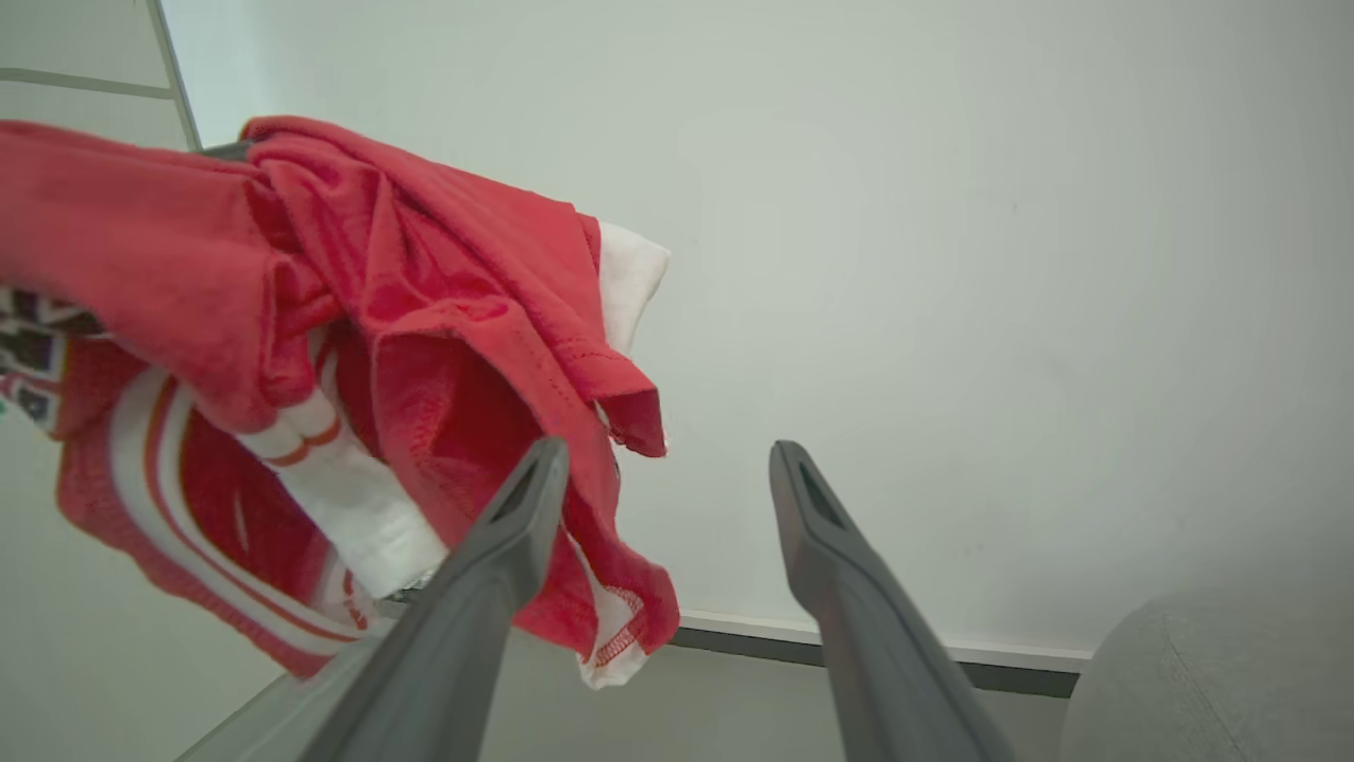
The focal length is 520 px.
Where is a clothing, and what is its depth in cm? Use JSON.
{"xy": [341, 297], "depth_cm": 12.7}
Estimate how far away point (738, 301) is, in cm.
60.9
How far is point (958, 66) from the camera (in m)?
0.459
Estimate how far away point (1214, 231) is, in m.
0.434
